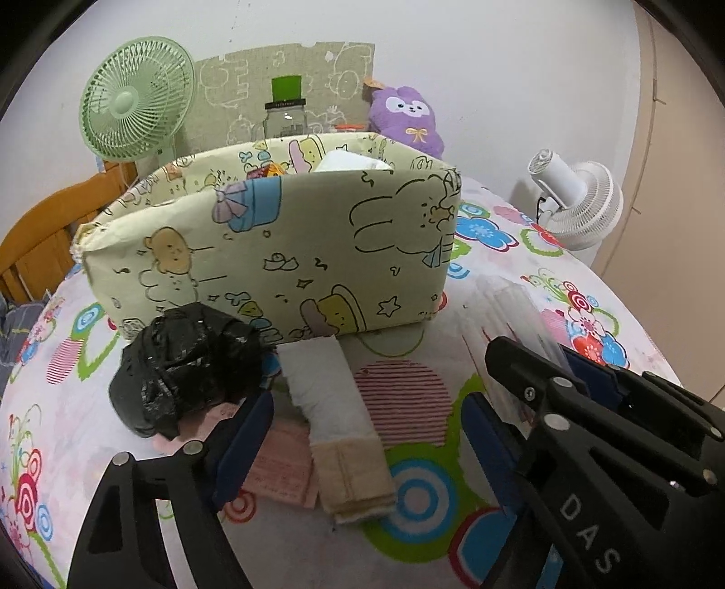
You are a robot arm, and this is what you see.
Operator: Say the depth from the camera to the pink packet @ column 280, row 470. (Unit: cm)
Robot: Approx. 10.2 cm.
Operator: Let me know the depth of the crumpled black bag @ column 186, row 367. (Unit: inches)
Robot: Approx. 3.9 in.
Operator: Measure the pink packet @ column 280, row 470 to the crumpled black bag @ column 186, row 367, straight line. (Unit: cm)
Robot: Approx. 5.9 cm.
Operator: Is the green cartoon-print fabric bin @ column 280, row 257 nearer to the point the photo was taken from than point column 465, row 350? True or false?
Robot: True.
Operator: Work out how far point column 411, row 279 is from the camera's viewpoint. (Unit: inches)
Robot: Approx. 5.6 in.
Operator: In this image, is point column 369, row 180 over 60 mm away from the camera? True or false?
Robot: True.
